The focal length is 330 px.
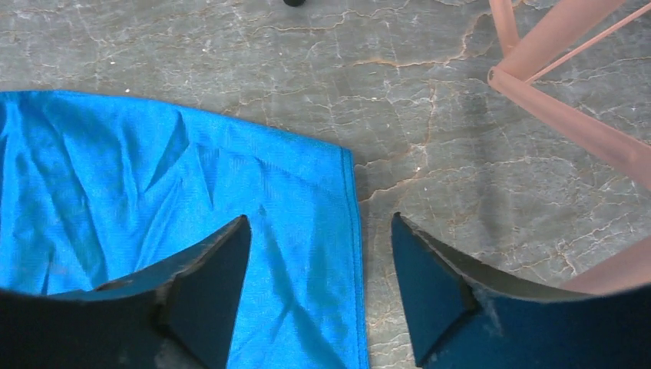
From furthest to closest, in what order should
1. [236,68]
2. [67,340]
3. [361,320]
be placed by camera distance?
1. [236,68]
2. [361,320]
3. [67,340]

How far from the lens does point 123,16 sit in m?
0.254

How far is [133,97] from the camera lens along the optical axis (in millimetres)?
244

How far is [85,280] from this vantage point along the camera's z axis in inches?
8.87

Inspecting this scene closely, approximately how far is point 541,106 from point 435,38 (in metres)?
0.122

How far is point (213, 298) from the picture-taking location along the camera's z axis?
10.0 cm

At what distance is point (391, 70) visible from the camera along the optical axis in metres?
0.241

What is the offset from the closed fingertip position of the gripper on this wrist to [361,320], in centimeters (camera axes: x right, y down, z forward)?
(2.6, 7.1, 6.7)

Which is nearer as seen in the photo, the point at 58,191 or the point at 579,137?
the point at 579,137

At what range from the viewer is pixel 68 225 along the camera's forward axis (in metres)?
0.231

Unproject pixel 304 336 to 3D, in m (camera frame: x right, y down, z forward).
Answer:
(-0.013, 0.098, 0.216)

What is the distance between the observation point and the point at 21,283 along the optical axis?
0.742ft

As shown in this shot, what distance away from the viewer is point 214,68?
24.5 cm

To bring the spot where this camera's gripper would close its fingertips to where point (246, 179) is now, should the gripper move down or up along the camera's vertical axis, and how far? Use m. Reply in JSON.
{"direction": "up", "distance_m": 0.021}

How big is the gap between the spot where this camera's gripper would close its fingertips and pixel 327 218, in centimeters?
7.7

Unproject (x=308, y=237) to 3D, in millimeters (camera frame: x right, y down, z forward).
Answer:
(-10, 35, 225)

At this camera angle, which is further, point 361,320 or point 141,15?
point 141,15

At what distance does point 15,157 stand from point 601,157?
0.345 meters

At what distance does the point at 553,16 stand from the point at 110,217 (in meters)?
0.288

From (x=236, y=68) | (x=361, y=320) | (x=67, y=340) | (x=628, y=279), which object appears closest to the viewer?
(x=67, y=340)

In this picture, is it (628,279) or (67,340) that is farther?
(628,279)

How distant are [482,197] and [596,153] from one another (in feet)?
0.368

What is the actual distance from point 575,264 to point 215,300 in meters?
0.232

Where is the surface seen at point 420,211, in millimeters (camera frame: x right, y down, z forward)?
(66, 17, 226)

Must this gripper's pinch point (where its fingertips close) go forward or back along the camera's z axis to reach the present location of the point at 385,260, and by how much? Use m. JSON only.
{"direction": "forward", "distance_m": 0.072}

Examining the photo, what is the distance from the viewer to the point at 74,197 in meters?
0.234

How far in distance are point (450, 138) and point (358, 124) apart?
65 millimetres
